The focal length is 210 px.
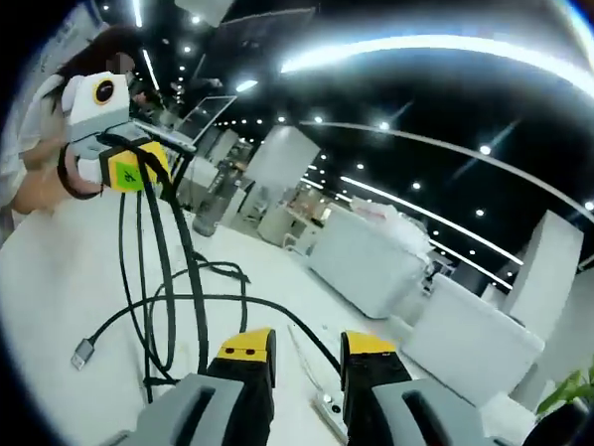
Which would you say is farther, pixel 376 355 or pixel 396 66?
pixel 396 66

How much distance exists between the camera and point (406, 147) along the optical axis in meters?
3.304

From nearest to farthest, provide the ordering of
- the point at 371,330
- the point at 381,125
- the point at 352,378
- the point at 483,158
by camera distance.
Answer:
1. the point at 352,378
2. the point at 371,330
3. the point at 483,158
4. the point at 381,125

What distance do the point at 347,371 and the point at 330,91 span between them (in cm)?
390.5

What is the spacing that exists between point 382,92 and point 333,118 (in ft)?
5.113

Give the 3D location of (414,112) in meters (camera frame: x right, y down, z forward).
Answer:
(1.650, -1.618, 2.370)

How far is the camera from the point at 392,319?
2.447ft

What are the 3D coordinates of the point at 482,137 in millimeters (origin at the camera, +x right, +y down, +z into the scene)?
(2363, -1159, 1750)

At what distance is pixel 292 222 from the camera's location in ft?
13.178

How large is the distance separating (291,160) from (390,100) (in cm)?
304.2

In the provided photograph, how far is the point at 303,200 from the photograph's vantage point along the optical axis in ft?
14.970

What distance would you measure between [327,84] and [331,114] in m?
0.828

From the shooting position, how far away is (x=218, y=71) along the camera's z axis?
740 millimetres

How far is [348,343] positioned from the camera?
85mm

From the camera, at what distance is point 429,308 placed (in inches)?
17.32

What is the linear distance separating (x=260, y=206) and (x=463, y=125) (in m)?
4.369

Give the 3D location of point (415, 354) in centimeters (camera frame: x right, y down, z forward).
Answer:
(31.4, 35.6, 41.8)

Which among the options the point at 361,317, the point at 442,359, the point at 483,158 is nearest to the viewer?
the point at 442,359

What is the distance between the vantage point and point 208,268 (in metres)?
0.389

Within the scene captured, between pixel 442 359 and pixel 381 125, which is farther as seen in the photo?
pixel 381 125

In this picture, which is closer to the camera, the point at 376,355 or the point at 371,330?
the point at 376,355

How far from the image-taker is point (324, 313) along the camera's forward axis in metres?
0.493

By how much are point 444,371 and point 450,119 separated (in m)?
2.910
